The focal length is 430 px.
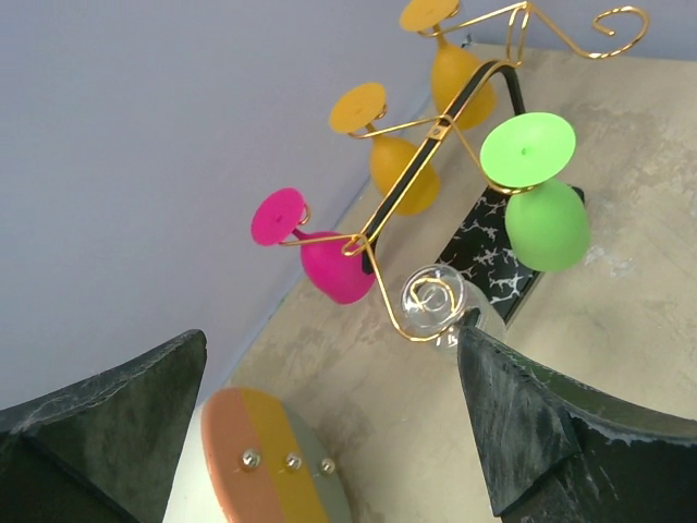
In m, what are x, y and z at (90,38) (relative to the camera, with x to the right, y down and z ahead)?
(-0.301, -0.259, 0.480)

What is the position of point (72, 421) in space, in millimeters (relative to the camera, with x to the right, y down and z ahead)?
(-52, 29, 77)

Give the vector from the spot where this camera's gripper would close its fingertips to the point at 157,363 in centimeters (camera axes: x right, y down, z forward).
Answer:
(-4.4, 0.1, -3.7)

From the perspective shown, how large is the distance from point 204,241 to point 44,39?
31.5 cm

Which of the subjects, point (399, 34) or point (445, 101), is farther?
point (399, 34)

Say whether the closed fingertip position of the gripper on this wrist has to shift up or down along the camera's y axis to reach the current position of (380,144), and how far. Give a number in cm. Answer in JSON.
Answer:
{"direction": "up", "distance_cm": 17.6}

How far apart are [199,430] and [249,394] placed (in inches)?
4.35

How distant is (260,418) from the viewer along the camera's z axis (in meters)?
0.519

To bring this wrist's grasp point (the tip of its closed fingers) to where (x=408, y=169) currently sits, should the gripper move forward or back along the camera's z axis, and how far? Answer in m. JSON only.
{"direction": "forward", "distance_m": 0.271}

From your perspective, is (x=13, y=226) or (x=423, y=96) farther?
(x=423, y=96)

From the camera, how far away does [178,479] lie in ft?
1.364

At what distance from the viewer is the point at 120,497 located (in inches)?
3.65

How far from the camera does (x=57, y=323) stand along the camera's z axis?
22.37 inches

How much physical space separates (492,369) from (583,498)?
4.4 cm

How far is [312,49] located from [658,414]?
0.717 meters

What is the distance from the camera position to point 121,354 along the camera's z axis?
0.647 m

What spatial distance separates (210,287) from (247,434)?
304 mm

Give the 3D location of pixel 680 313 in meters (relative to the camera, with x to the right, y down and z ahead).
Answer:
(0.388, 0.057, 0.497)

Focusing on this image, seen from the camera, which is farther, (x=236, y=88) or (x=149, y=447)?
(x=236, y=88)

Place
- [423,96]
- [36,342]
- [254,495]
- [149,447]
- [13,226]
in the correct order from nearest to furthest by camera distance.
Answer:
[149,447]
[254,495]
[13,226]
[36,342]
[423,96]

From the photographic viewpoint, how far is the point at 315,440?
1.953ft

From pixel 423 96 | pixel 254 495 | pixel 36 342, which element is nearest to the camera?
pixel 254 495

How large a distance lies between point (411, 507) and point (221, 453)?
26.8 cm

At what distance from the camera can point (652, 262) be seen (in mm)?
535

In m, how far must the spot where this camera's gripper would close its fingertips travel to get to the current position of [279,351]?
0.635

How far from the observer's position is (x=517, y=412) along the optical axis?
9.6 cm

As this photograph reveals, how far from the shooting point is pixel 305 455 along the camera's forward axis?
543 millimetres
